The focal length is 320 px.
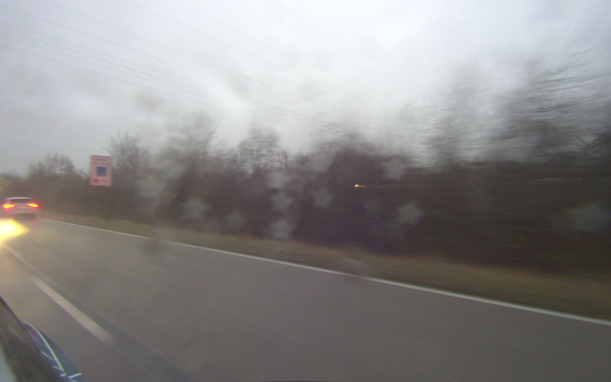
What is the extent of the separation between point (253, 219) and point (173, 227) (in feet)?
21.9

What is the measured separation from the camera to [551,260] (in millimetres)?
7505

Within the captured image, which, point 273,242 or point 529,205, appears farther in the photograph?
point 273,242

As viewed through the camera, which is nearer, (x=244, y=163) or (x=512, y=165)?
(x=512, y=165)

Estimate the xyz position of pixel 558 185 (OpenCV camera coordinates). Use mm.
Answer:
(7598, -126, 9351)

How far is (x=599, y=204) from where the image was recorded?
7206 millimetres

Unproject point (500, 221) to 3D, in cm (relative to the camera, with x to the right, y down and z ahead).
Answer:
(521, 79, 828)

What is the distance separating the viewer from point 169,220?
1924 cm

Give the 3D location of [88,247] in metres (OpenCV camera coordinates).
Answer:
(-6.59, 1.75, 9.86)

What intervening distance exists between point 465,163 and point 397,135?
5.33 meters

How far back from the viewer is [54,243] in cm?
1086

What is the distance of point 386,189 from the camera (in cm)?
1069

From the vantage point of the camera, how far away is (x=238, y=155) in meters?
21.5

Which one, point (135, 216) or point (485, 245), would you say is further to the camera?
point (135, 216)

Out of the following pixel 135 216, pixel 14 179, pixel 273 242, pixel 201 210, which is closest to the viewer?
pixel 273 242

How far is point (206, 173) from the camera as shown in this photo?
731 inches

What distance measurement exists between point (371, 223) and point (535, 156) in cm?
588

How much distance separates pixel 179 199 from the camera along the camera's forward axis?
63.2 feet

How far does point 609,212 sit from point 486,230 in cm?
261

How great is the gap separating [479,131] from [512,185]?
1774 mm

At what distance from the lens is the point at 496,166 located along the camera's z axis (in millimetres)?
10187

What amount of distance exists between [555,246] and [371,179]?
17.3 feet

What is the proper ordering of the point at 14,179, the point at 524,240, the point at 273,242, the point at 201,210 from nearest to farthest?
the point at 524,240
the point at 273,242
the point at 201,210
the point at 14,179
